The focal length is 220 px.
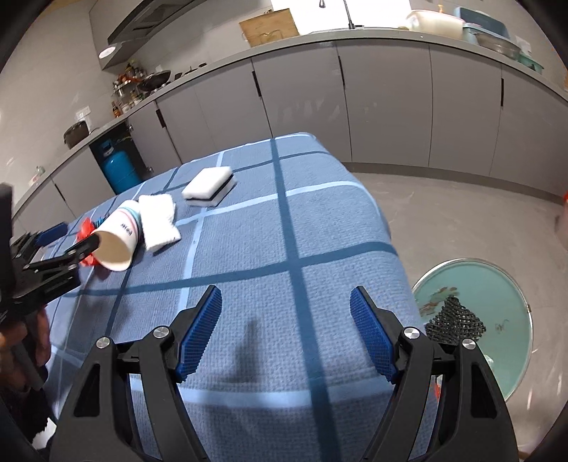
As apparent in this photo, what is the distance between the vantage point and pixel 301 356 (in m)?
0.123

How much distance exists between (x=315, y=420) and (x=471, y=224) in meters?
1.046

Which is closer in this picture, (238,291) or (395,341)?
(395,341)

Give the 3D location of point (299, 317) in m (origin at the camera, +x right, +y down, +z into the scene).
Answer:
(0.010, 0.058, 0.145)

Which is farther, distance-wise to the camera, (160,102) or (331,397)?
(160,102)

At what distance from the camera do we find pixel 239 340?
0.141 metres

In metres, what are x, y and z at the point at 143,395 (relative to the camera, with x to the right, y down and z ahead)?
(-0.111, 0.128, 0.110)

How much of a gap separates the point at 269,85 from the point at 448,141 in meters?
0.944

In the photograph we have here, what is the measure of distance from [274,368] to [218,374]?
40 mm

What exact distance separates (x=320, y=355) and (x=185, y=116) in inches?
60.49

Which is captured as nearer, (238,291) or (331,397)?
(331,397)

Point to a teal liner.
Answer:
[503, 320]

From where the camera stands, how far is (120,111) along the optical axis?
1559 mm

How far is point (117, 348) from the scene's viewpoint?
0.199 ft

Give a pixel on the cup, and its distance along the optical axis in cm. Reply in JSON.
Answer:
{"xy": [119, 241], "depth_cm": 20.8}

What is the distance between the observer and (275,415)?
0.315 feet

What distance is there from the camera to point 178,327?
0.077 metres

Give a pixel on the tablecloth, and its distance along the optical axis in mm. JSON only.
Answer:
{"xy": [284, 227], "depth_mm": 217}

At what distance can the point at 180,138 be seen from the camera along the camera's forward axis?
4.428ft

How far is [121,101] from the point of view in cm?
152.7
